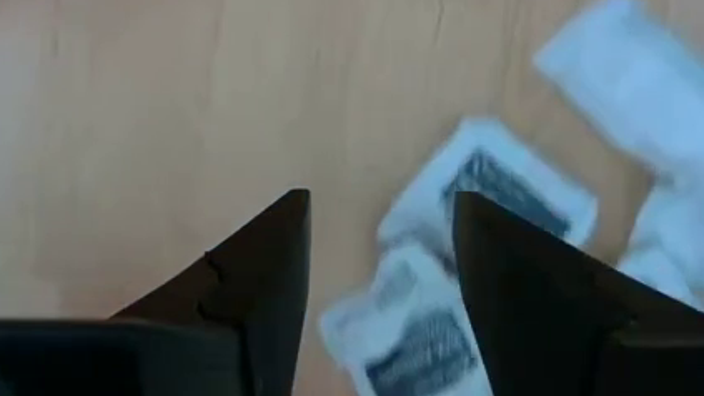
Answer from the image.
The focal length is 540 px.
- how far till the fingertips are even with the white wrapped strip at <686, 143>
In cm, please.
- 6.3 centimetres
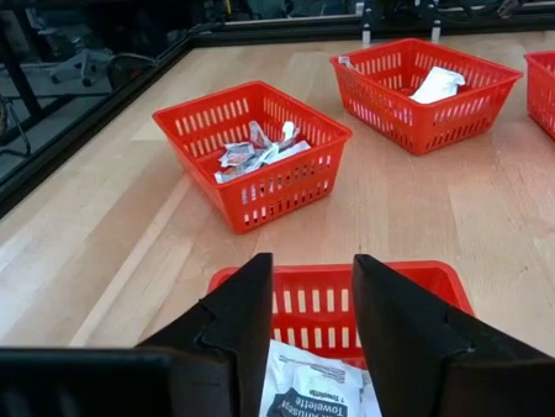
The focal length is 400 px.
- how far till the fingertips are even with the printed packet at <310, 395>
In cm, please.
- 4.1 centimetres
